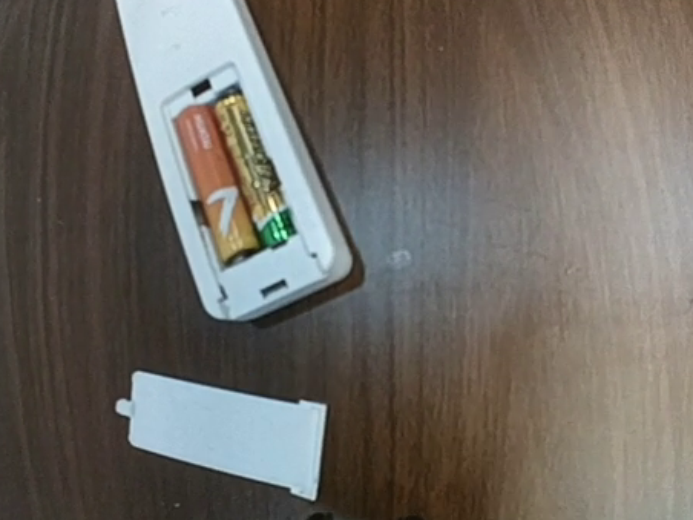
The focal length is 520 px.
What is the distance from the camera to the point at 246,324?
139 mm

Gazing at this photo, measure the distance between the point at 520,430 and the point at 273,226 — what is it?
79 millimetres

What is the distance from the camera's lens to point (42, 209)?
16.2cm

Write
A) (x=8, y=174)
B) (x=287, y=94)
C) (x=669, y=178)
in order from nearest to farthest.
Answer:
(x=669, y=178) → (x=287, y=94) → (x=8, y=174)

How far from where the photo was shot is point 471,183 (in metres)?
0.129

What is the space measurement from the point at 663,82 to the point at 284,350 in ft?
0.425

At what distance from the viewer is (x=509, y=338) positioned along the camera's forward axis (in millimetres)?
123

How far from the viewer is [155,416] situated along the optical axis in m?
0.143

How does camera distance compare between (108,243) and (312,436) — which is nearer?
(312,436)

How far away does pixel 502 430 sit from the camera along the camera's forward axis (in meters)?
0.121

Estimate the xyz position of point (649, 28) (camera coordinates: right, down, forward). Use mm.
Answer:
(87, -68, 122)

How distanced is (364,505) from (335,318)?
0.051m

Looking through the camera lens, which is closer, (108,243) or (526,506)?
(526,506)

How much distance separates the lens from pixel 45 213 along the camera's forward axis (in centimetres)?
16.1

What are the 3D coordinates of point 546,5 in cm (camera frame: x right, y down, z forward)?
(5.7, -7.4, 12.9)

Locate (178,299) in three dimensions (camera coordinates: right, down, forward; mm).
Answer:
(-49, 11, 145)

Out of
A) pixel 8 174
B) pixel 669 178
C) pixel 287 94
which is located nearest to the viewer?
pixel 669 178

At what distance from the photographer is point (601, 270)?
12.0 cm

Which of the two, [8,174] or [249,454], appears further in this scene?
[8,174]

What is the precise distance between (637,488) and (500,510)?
3.7cm

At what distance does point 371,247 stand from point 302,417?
0.049 metres

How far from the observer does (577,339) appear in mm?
119

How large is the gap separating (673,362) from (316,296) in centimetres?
9.6
